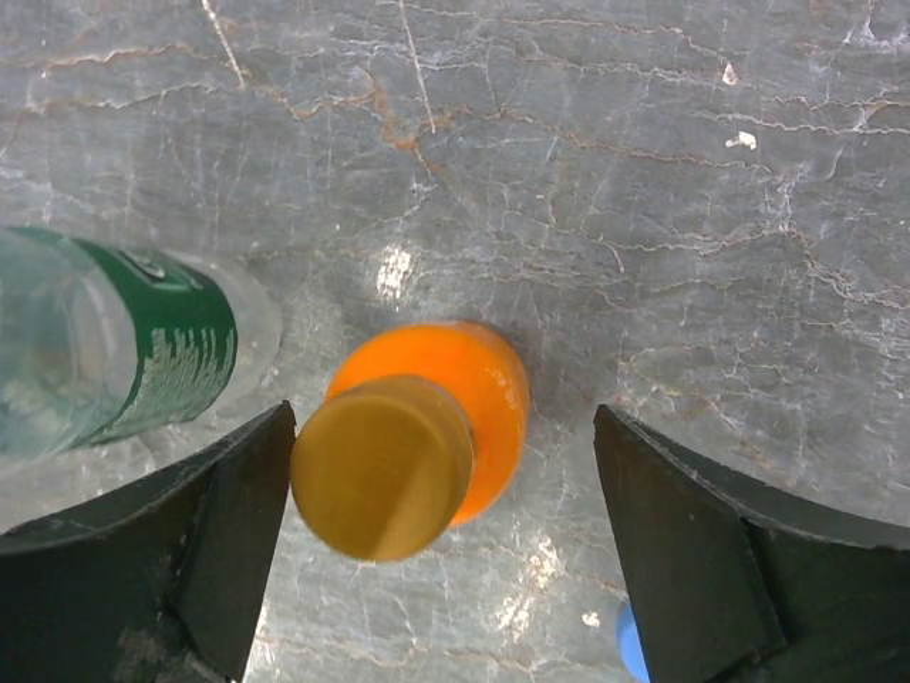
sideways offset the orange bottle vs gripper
left: 0.7 cm
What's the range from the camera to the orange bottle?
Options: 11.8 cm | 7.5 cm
11.8 cm
